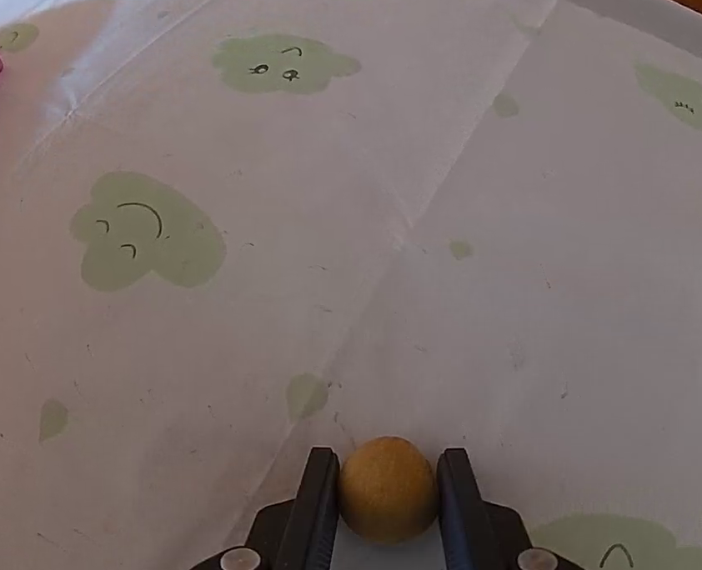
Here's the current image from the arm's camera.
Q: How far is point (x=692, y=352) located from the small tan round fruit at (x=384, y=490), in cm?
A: Around 10.3 cm
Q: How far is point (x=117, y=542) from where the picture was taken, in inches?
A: Around 4.4 in
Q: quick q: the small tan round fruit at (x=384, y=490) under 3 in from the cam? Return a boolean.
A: False
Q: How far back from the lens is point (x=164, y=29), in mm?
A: Around 235 mm
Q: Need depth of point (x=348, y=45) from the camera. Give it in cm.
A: Around 21.3 cm
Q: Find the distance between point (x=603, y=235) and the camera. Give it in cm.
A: Around 15.3 cm
